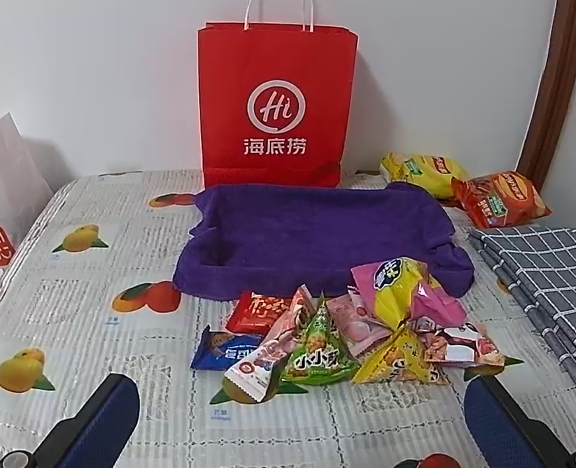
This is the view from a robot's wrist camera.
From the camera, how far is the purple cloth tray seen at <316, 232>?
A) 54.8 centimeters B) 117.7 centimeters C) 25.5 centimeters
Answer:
A
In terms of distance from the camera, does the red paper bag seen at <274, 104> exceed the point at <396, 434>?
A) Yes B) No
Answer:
A
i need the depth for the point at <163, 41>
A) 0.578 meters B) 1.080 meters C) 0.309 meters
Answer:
A
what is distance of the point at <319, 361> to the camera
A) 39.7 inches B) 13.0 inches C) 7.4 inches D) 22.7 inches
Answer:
B
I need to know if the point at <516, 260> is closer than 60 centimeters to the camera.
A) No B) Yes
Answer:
B
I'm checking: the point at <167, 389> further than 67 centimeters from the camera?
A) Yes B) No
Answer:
B
